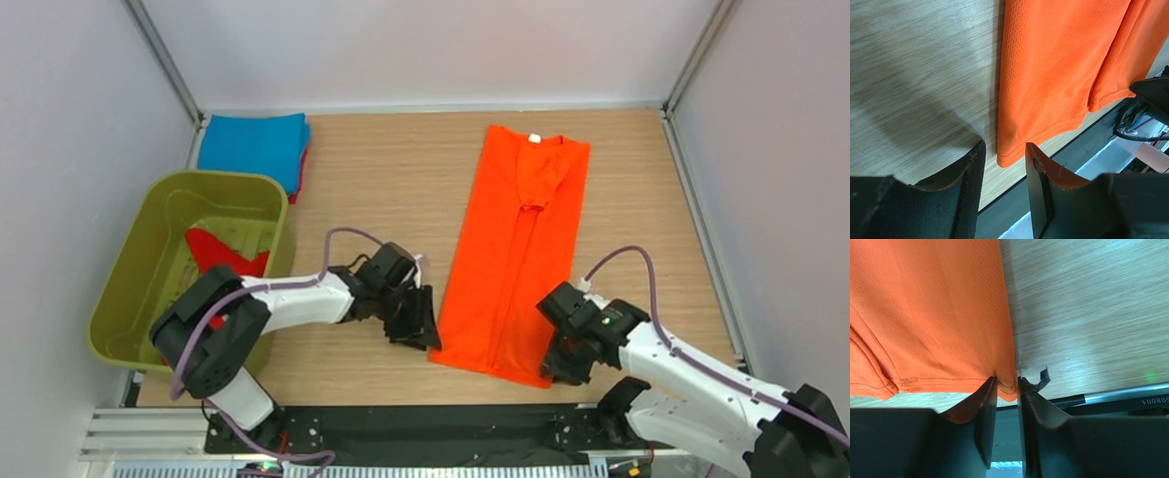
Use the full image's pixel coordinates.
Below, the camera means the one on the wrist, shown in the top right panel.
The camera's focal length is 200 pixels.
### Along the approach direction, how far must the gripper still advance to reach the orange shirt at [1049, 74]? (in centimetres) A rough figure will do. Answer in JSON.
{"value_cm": 4}

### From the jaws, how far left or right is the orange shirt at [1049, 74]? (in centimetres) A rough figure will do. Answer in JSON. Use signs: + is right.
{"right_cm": 3}

